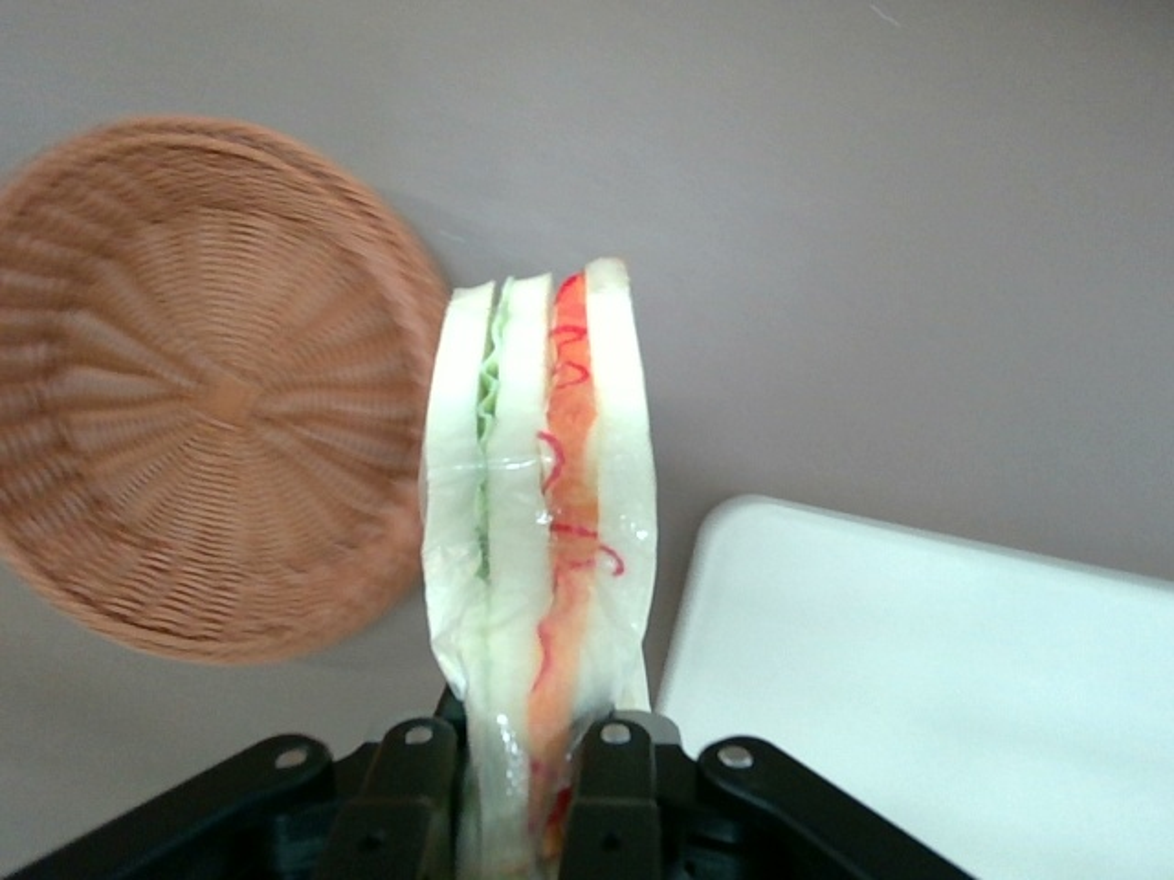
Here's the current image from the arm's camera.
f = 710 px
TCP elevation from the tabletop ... 27.3 centimetres
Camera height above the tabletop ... 42.6 centimetres
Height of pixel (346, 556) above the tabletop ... 2.1 centimetres
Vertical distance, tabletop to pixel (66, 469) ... 1.7 centimetres
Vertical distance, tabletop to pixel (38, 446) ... 2.2 centimetres
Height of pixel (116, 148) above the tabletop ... 5.4 centimetres
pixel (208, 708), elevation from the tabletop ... 0.0 centimetres
